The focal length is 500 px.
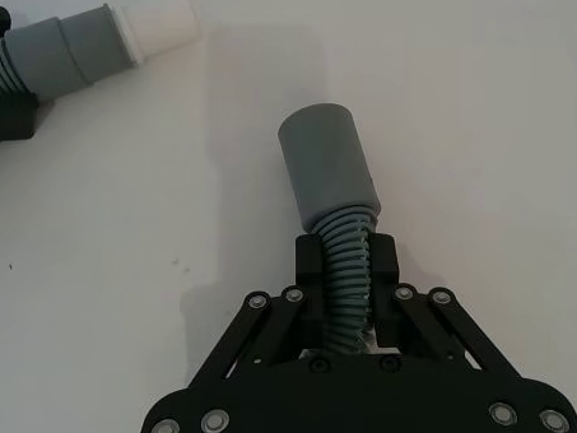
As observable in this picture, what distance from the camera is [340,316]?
0.160 m

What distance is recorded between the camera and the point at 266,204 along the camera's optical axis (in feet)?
0.610

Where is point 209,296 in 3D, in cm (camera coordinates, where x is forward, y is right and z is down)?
(17.7, -2.7, 2.7)

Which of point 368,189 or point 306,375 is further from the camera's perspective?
point 368,189

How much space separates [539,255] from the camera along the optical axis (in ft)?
0.584

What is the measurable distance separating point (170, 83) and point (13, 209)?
7.3 centimetres

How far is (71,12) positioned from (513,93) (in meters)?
0.188

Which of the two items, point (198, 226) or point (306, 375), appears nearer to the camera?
point (306, 375)

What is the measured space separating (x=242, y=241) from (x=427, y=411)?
98 mm

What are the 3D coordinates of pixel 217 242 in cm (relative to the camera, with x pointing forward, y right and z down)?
(18.2, -2.5, 0.9)

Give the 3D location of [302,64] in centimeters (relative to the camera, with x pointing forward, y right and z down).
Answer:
(20.3, 0.6, -6.3)

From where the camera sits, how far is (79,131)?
195 millimetres

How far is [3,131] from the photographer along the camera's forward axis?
0.606 feet

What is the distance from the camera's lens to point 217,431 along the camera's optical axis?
0.331 feet

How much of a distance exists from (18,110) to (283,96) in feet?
0.315

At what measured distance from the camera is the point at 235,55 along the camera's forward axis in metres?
0.205

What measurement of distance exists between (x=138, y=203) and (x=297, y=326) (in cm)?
7.8

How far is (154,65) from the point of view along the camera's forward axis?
0.203 m

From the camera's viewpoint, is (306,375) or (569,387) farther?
(569,387)

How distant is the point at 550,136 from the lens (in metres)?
0.191

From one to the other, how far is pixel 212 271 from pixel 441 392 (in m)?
0.097
